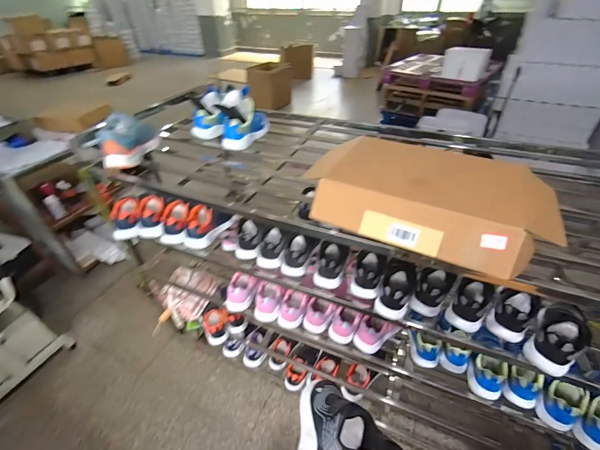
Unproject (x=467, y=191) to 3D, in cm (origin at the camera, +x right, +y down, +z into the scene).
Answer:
(34.9, -7.0, 59.8)

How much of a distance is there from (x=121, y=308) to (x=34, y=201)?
732mm

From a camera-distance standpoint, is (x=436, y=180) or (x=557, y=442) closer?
(x=436, y=180)

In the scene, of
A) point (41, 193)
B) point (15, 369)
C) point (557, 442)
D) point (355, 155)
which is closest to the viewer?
point (355, 155)

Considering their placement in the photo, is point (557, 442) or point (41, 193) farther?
point (41, 193)

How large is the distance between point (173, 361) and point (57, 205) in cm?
103.0

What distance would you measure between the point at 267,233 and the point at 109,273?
4.917 feet

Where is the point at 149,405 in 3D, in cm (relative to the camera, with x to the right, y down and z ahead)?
(-65.5, 78.7, 124.4)

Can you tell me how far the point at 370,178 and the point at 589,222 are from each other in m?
0.86

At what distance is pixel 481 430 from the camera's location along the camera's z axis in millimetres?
1150

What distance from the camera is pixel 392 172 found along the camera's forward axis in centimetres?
66.6

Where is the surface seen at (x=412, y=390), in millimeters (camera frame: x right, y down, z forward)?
(482, 711, 1228)

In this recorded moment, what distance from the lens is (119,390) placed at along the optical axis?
4.202 feet

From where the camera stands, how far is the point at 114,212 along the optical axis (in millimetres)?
853

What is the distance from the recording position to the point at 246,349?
1180 mm

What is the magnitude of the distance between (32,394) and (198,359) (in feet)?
2.32

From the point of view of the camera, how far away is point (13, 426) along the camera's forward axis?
1.18 m

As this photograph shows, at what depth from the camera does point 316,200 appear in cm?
59.0

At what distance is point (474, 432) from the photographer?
1.15m

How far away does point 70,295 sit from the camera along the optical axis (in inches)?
64.94

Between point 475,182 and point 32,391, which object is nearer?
point 475,182

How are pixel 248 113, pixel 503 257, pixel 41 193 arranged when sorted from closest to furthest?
pixel 503 257 < pixel 248 113 < pixel 41 193

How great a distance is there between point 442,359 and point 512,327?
244 millimetres
